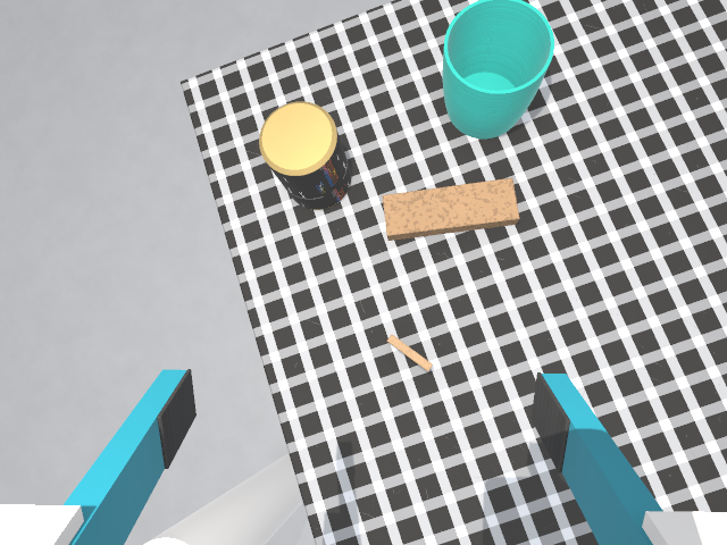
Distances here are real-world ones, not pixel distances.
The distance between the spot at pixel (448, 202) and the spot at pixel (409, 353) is 0.162 m.
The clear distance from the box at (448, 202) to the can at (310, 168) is 0.041 m.
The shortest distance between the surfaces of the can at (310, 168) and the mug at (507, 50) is 0.117 m.
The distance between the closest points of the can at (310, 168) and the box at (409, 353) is 0.157 m.
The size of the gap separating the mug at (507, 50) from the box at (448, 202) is 0.052 m.
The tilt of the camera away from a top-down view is 12°.
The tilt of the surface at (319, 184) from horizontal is 90°.
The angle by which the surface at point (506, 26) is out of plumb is 2°.
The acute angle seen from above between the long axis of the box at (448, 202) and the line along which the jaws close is 6°.
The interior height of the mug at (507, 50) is 0.106 m.
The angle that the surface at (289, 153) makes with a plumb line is 90°.
